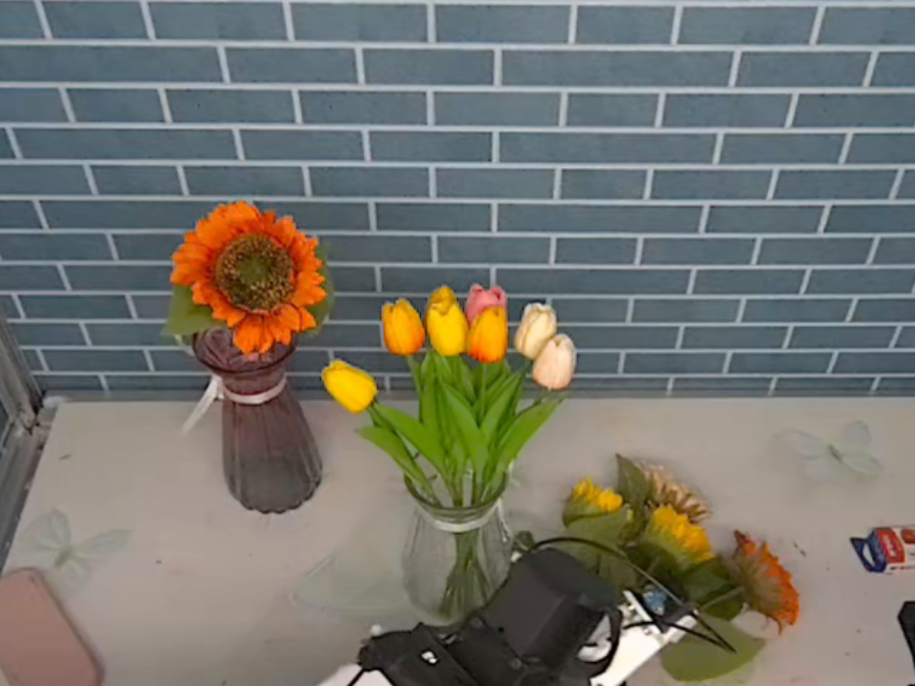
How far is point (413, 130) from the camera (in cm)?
100.7
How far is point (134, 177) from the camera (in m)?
1.044
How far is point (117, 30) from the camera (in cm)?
92.6
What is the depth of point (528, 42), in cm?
93.8
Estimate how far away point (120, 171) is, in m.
1.038
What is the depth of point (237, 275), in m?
0.752
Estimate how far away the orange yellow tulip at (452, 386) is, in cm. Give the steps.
Real span ~ 18.2 cm
Edge pixels: (444, 285), (460, 488)
Span in the image = sqrt((460 - 444)**2 + (488 - 285)**2) = 204 px
Focal length ~ 1050 px
Depth = focal length * real span / span in the image = 1050 * 18.2 / 204 = 93.7 cm
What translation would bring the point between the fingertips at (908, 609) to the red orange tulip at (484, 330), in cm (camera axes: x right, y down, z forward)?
-29.3, -21.1, 11.8
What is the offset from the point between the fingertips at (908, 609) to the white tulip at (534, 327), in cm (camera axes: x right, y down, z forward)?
-25.2, -21.7, 13.9
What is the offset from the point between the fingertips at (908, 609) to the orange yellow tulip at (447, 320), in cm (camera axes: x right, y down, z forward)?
-32.3, -22.2, 13.6
